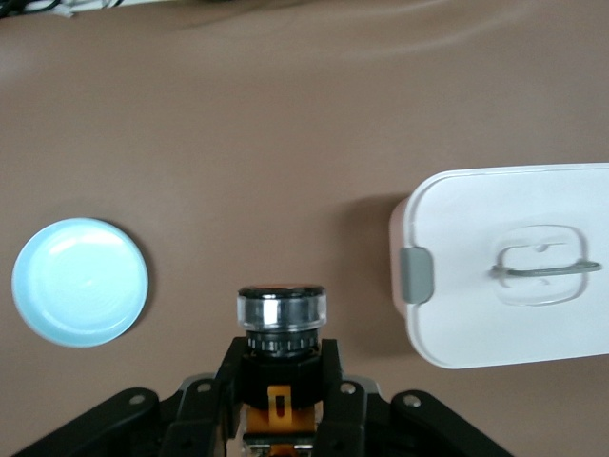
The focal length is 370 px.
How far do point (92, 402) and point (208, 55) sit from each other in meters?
0.547

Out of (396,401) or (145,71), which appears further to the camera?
(145,71)

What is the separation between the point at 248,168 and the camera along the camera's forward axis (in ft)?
1.826

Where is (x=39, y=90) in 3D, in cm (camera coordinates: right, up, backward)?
(-38.5, 20.4, -52.6)

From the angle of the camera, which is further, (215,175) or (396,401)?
(215,175)

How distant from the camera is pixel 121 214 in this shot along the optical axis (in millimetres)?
543

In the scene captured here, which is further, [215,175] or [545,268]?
[215,175]

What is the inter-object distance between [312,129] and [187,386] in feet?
1.610

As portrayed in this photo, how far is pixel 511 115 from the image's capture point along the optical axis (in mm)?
587

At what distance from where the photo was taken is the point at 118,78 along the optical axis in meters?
0.534

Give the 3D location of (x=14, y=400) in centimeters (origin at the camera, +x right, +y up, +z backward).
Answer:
(-43.3, -24.8, -54.2)

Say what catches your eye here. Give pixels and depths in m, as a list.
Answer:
- switch (281, 314): 0.134 m

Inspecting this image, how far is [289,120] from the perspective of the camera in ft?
1.832

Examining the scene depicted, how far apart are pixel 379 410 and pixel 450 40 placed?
0.615 metres

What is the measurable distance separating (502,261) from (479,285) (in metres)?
0.040

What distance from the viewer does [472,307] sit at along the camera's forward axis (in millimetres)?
435

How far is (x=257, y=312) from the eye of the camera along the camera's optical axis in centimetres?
13.6

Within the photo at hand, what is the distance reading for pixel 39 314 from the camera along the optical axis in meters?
0.532
